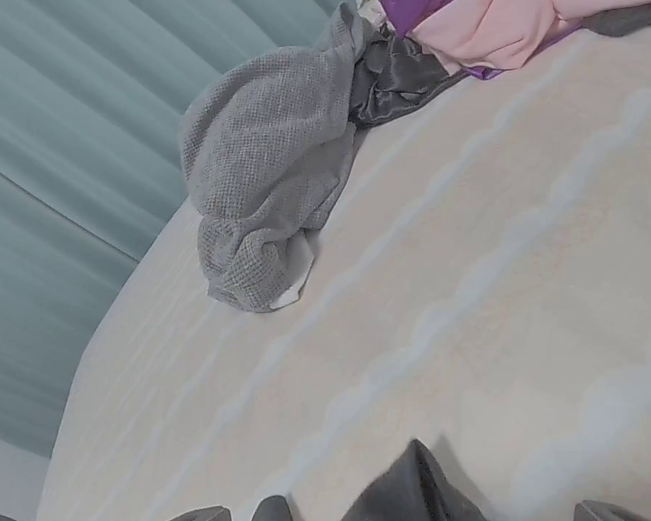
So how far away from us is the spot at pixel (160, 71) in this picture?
1.256 metres.
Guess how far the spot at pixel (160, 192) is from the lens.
1.442 metres.
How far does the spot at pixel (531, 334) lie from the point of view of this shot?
0.116 metres.
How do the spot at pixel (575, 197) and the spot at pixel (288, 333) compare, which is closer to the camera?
The spot at pixel (575, 197).
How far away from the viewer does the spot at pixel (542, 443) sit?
0.091 metres.
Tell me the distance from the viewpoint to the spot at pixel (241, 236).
0.248 metres.
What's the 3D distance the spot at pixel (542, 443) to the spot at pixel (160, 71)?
1.515 metres.
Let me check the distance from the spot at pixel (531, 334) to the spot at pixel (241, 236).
0.186 metres.
